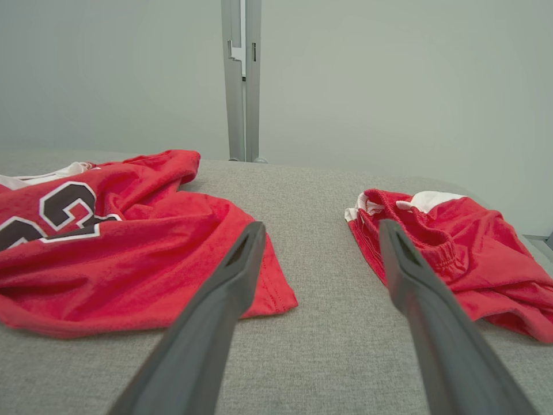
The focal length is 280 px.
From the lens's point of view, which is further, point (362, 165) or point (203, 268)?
point (362, 165)

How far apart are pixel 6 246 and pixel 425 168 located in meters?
0.793

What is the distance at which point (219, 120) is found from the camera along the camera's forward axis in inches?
27.54

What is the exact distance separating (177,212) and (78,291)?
0.294 feet

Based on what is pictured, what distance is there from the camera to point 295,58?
619 millimetres

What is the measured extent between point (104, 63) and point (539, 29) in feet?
3.120

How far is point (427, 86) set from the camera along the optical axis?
0.617 metres

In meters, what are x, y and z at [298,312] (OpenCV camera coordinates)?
(0.017, 0.080, 0.215)

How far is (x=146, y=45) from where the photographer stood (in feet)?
2.043

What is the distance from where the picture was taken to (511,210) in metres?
0.769

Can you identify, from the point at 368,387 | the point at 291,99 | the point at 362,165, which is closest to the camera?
the point at 368,387

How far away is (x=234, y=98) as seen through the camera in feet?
2.203

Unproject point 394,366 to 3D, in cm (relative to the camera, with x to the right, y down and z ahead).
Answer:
(8.0, 10.9, 18.4)

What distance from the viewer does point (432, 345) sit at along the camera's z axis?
63 mm

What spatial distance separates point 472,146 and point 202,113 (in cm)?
68.4

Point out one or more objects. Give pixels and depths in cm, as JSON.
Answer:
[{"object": "garment", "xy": [87, 254], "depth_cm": 21.5}]

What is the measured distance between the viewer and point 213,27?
0.593m

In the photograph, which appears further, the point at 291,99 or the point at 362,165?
the point at 362,165
